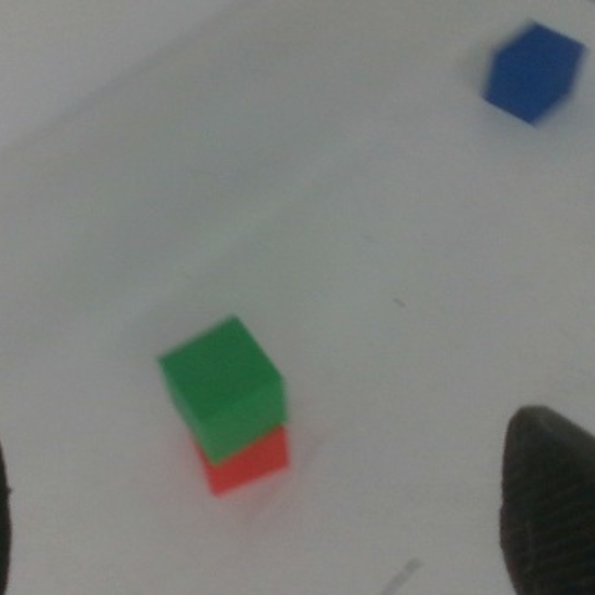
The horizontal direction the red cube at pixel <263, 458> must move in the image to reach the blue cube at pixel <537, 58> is right.
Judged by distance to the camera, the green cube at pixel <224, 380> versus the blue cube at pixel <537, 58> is closer.
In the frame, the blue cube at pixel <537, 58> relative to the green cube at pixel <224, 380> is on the right.
